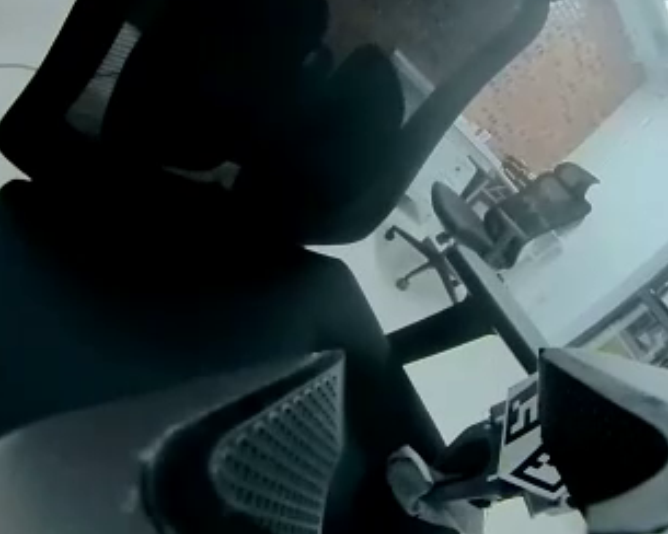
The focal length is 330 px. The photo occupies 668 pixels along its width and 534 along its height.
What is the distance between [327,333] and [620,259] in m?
2.480

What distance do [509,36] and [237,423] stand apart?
1.724 feet

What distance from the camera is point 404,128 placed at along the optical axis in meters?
0.409

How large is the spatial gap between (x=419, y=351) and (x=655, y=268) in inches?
96.23

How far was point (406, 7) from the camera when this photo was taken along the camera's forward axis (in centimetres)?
29.4

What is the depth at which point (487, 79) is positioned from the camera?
400 mm

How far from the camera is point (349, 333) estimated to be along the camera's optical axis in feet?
1.535

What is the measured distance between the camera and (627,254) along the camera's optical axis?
1.790 meters

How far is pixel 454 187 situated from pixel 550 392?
239.1cm

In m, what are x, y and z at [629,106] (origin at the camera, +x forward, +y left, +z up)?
(2.030, -2.726, 1.472)

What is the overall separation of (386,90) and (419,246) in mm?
1688

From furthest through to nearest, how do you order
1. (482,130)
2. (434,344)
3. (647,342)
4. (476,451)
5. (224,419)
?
(482,130) → (647,342) → (434,344) → (476,451) → (224,419)

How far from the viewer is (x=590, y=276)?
79.10 inches

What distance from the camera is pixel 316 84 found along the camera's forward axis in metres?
0.330

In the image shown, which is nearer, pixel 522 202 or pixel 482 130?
pixel 522 202

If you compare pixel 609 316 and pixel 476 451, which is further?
pixel 609 316

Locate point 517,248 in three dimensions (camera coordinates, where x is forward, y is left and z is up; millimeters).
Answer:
(1585, -968, 74)

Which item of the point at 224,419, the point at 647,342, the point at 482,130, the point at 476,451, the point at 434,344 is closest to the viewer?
the point at 224,419

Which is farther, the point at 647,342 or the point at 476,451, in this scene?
the point at 647,342

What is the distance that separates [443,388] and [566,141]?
2662 millimetres

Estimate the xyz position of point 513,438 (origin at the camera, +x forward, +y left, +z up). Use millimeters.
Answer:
(243, -138, -152)

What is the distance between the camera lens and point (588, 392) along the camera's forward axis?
74mm

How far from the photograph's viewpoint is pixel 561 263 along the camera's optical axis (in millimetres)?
2254
